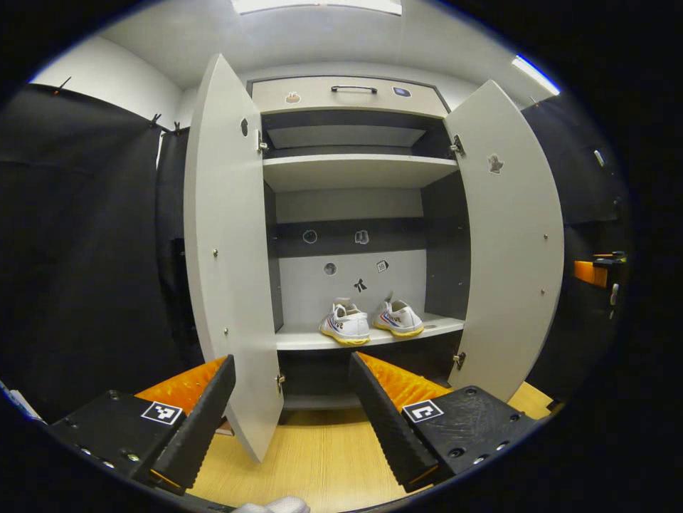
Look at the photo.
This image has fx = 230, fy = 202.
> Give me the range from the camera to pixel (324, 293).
Around 74 cm.
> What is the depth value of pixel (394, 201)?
Around 74 cm.
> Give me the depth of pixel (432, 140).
Around 55 cm.
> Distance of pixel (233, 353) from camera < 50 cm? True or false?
True.
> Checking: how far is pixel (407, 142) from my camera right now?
Around 65 cm.
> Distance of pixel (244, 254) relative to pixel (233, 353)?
Around 16 cm.
